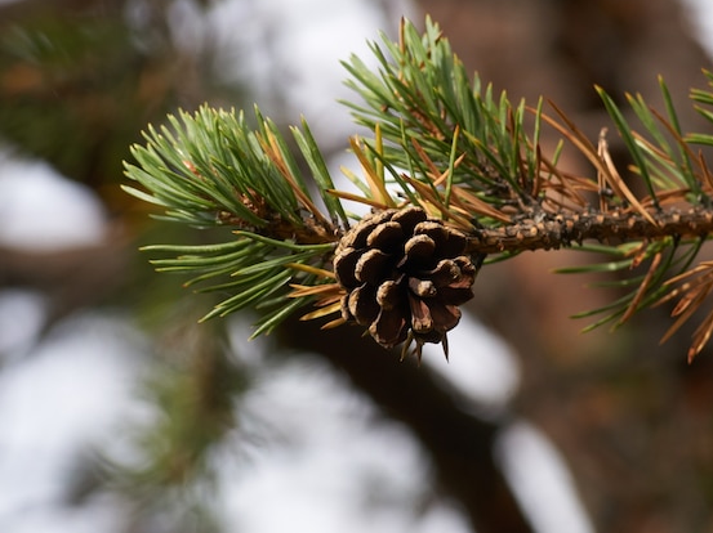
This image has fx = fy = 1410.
camera to the pine cone @ (x=404, y=277) distance pls
Answer:
379 millimetres
camera to the point at (x=377, y=249) distance pls
Answer:
374 millimetres
camera to the point at (x=400, y=318) distance pls
Answer:
374 millimetres
camera to the point at (x=379, y=97) distance pls
Answer:
450 millimetres
